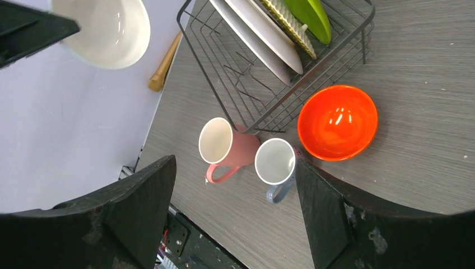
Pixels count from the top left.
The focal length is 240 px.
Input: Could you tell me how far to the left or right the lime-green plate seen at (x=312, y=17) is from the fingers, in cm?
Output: About 11.2 centimetres right, I think.
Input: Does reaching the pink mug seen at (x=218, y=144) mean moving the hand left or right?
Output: Looks like left.
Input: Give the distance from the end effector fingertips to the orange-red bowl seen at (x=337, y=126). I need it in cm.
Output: Roughly 27.0 centimetres.
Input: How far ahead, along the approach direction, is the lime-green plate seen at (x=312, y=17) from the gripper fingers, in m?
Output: Looks like 0.284 metres.
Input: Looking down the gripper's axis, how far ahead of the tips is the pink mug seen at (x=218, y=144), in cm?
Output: Estimated 20.1 centimetres.
